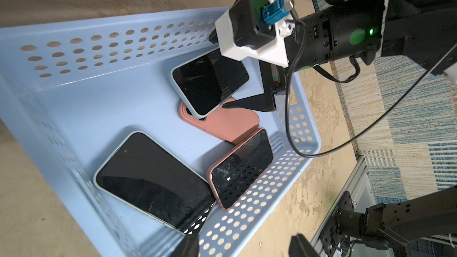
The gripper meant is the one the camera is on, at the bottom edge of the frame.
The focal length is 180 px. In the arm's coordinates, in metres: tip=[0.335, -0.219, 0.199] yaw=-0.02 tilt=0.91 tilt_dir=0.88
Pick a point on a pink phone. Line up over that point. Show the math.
Pink phone: pixel (231, 175)
Going straight down, the gripper lands at: (163, 206)
Offset right in the picture ≈ 0.096 m
Offset up in the picture ≈ 0.037 m
Picture right, in the arm's axes = (cos(yaw), sin(yaw)) = (cos(-0.02), sin(-0.02)) = (1.000, -0.020)
Picture up, in the arm's axes = (-sin(yaw), cos(yaw)) = (0.020, 1.000)
Move = offset right × picture right + offset up × picture up = 0.096 × (1.000, -0.020) + 0.037 × (0.020, 1.000) = (0.097, 0.035) m
Target = tip + move = (0.335, -0.219) + (0.097, 0.035) = (0.432, -0.184) m
Length of the move = √(0.097² + 0.035²) = 0.103 m
Already lined up (within 0.02 m)? 0.103 ≥ 0.02, so no
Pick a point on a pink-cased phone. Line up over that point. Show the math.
Pink-cased phone: pixel (230, 124)
Going straight down, the gripper lands at: (163, 206)
Offset right in the picture ≈ 0.096 m
Offset up in the picture ≈ 0.116 m
Picture right, in the arm's axes = (cos(yaw), sin(yaw)) = (cos(-0.02), sin(-0.02)) = (1.000, -0.020)
Picture up, in the arm's axes = (-sin(yaw), cos(yaw)) = (0.020, 1.000)
Move = offset right × picture right + offset up × picture up = 0.096 × (1.000, -0.020) + 0.116 × (0.020, 1.000) = (0.098, 0.114) m
Target = tip + move = (0.335, -0.219) + (0.098, 0.114) = (0.433, -0.105) m
Length of the move = √(0.098² + 0.114²) = 0.150 m
Already lined up (within 0.02 m)? 0.150 ≥ 0.02, so no
